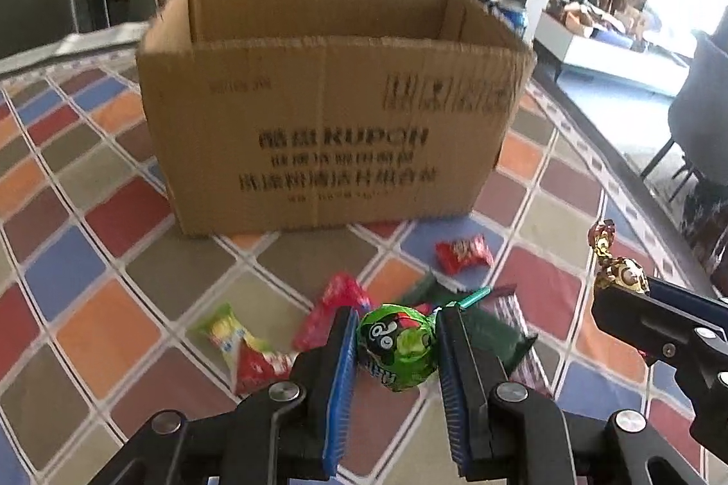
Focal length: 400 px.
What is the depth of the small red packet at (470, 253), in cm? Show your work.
Actual size ≈ 4.0 cm
Edges: (437, 261), (489, 249)
Size in the image = √((489 − 437)² + (261 − 249)²) = 53 px
Depth = focal length × actual size ÷ size in the image = 400 × 4.0 ÷ 53 = 30.2 cm
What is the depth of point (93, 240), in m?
0.246
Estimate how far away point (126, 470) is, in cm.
5.3
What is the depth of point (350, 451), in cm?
19.1
